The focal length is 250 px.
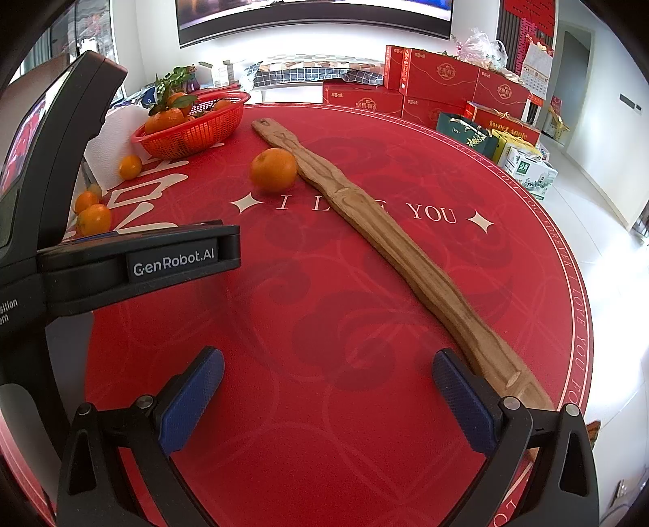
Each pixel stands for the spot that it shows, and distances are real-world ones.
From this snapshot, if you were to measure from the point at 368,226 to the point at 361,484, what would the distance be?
0.14 meters

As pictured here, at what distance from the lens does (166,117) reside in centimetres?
20.6

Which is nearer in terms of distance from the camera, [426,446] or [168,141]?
[426,446]

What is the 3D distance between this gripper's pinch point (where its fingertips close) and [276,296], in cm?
3.8

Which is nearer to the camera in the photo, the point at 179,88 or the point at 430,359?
the point at 430,359

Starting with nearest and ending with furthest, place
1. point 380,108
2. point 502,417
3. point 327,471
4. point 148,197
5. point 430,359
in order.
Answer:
point 502,417 → point 327,471 → point 430,359 → point 148,197 → point 380,108

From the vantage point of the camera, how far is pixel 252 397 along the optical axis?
100mm

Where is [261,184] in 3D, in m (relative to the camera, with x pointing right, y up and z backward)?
(-0.048, 0.068, -0.172)

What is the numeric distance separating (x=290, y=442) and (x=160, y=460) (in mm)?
61

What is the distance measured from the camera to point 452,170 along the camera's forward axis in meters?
0.22

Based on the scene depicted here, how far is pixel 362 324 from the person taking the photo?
4.83 inches

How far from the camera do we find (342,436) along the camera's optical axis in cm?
9.1

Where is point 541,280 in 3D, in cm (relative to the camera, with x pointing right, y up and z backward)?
(16.3, -0.3, -13.7)

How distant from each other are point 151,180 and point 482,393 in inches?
13.28

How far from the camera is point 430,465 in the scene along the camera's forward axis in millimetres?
79

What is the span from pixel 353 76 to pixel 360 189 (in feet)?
4.67

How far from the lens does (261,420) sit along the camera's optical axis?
9.4cm

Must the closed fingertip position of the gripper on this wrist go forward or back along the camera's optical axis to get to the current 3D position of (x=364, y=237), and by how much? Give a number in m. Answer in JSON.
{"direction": "forward", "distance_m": 0.029}

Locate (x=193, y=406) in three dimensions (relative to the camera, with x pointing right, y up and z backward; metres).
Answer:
(-0.050, -0.049, -0.075)

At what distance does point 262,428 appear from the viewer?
0.302 ft

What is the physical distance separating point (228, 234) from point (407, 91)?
4.391ft

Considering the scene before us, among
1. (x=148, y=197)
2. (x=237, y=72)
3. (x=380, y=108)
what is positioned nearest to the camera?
(x=148, y=197)

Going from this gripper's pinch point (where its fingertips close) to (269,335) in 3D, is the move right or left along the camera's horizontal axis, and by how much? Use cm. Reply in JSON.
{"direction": "left", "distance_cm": 2.9}

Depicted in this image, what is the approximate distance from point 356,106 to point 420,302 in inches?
51.15

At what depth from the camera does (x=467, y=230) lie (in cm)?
16.6

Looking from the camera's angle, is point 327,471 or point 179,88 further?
point 179,88

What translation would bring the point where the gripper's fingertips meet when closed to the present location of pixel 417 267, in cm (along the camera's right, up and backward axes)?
(5.0, 4.2, -0.5)
